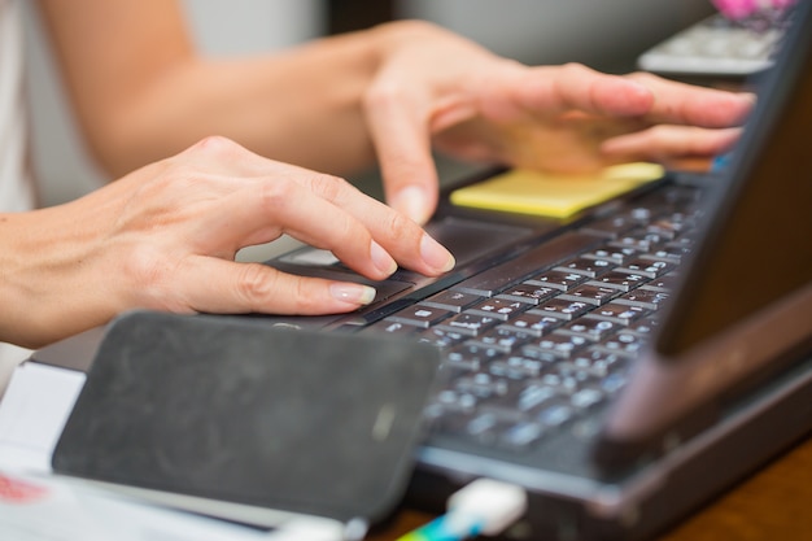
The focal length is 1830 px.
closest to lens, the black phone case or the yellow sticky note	The black phone case
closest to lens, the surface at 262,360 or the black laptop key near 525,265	The surface at 262,360
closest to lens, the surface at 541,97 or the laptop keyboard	The laptop keyboard
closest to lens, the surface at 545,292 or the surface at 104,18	The surface at 545,292
